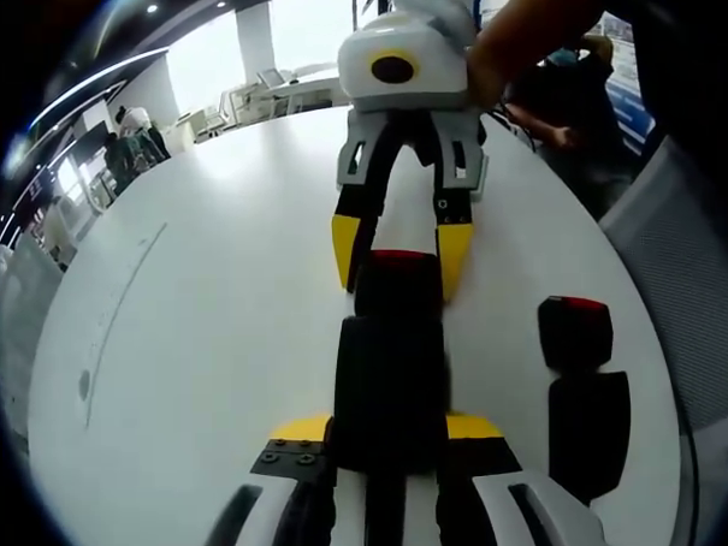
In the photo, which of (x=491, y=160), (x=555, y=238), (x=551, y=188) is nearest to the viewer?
(x=555, y=238)

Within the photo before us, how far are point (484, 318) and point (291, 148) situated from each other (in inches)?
14.92

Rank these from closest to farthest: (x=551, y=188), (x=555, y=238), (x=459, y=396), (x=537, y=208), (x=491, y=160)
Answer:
1. (x=459, y=396)
2. (x=555, y=238)
3. (x=537, y=208)
4. (x=551, y=188)
5. (x=491, y=160)

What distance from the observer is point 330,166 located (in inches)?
11.96

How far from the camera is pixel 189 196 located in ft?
1.066

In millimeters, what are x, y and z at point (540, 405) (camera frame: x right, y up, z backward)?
(102, -76, -107)

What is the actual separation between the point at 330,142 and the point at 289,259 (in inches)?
10.12

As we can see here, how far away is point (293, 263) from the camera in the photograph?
0.197 m

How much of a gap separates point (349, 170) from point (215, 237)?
6.50 inches

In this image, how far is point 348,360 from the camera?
11.1 cm

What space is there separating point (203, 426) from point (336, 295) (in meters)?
0.130

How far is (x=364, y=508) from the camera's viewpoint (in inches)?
3.38

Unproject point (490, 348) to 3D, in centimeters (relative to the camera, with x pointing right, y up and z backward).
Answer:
(7.6, -4.5, -13.6)

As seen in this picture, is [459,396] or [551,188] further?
[551,188]

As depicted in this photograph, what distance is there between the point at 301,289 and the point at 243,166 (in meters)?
0.297

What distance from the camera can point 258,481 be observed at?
1.99 inches

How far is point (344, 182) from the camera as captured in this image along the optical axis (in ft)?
0.543

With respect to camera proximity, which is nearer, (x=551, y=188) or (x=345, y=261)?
(x=345, y=261)

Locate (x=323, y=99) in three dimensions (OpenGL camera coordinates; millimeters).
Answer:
(-451, 1795, -2160)

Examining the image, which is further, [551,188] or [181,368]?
[551,188]

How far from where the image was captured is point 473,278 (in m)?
0.171

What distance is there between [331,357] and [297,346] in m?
0.023

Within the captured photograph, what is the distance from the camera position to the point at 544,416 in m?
0.102
